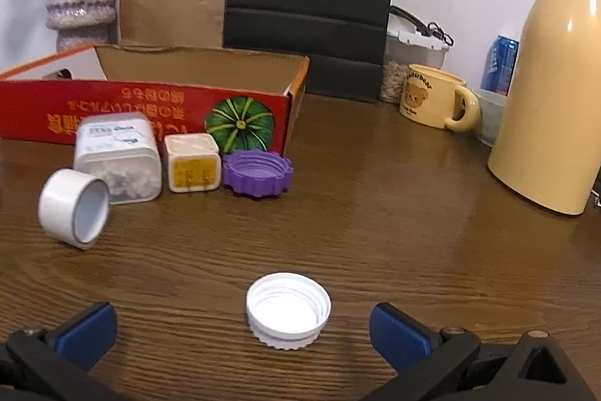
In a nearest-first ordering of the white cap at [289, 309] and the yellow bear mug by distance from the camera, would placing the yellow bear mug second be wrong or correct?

correct

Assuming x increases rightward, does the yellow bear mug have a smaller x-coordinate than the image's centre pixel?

no

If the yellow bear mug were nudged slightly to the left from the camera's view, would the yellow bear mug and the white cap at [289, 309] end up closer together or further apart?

closer together

